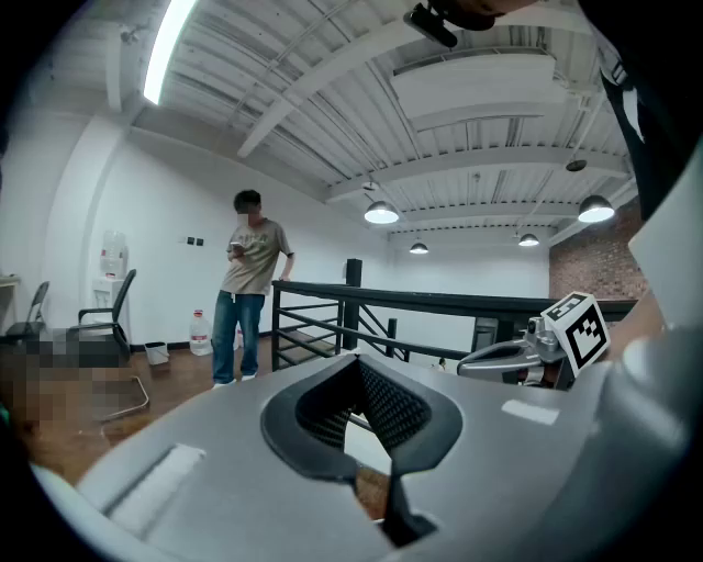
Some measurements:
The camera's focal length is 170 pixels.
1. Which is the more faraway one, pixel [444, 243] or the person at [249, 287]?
pixel [444, 243]
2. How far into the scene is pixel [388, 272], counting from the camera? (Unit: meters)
5.368 m
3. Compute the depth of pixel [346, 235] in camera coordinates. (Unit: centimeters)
357.3 cm
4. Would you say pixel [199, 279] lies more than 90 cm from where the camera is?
yes
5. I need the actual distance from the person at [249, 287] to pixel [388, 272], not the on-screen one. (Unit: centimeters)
463.7 cm
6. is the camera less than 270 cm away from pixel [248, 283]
yes
